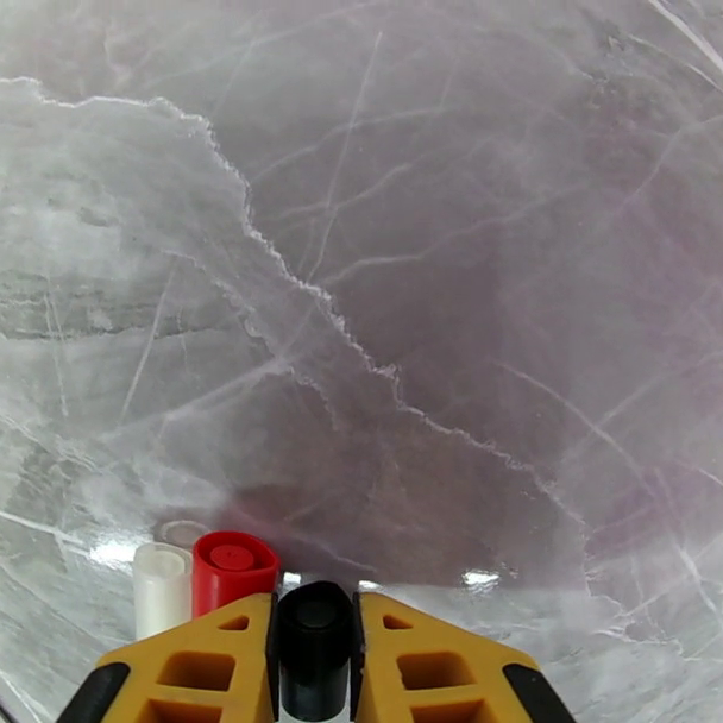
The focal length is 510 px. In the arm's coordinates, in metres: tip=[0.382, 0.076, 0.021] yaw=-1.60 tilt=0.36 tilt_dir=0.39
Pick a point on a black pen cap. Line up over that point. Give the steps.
Black pen cap: pixel (314, 627)
Spot straight below the gripper: (324, 613)
Error right in the picture ≈ -0.001 m
Error up in the picture ≈ 0.003 m
Picture right, in the arm's axes = (cos(yaw), sin(yaw)) = (cos(-1.60), sin(-1.60)) = (-0.029, -1.000)
Picture up, in the arm's axes = (-sin(yaw), cos(yaw)) = (1.000, -0.029)
Move = error right * picture right + error up * picture up = -0.001 * (-0.029, -1.000) + 0.003 * (1.000, -0.029) = (0.003, 0.001) m
Target = tip + move = (0.382, 0.076) + (0.003, 0.001) = (0.385, 0.077) m
Distance to move = sqrt(0.003^2 + 0.001^2) = 0.003 m
Lined up to begin with (within 0.02 m)? 0.003 < 0.02, so yes
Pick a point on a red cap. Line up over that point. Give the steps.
Red cap: pixel (233, 574)
Spot straight below the gripper: (324, 613)
Error right in the picture ≈ -0.017 m
Error up in the picture ≈ 0.008 m
Picture right, in the arm's axes = (cos(yaw), sin(yaw)) = (cos(-1.60), sin(-1.60)) = (-0.029, -1.000)
Picture up, in the arm's axes = (-sin(yaw), cos(yaw)) = (1.000, -0.029)
Move = error right * picture right + error up * picture up = -0.017 * (-0.029, -1.000) + 0.008 * (1.000, -0.029) = (0.008, 0.017) m
Target = tip + move = (0.382, 0.076) + (0.008, 0.017) = (0.390, 0.093) m
Distance to move = sqrt(0.008^2 + 0.017^2) = 0.019 m
Lined up to begin with (within 0.02 m)? 0.019 < 0.02, so yes
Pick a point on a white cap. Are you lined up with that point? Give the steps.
White cap: pixel (159, 586)
Spot straight below the gripper: (324, 613)
Error right in the picture ≈ -0.038 m
Error up in the picture ≈ -0.002 m
Picture right, in the arm's axes = (cos(yaw), sin(yaw)) = (cos(-1.60), sin(-1.60)) = (-0.029, -1.000)
Picture up, in the arm's axes = (-sin(yaw), cos(yaw)) = (1.000, -0.029)
Move = error right * picture right + error up * picture up = -0.038 * (-0.029, -1.000) + (-0.002) * (1.000, -0.029) = (-0.001, 0.038) m
Target = tip + move = (0.382, 0.076) + (-0.001, 0.038) = (0.381, 0.114) m
Distance to move = sqrt((-0.001)^2 + 0.038^2) = 0.038 m
Lined up (within 0.02 m)? 0.038 >= 0.02, so no
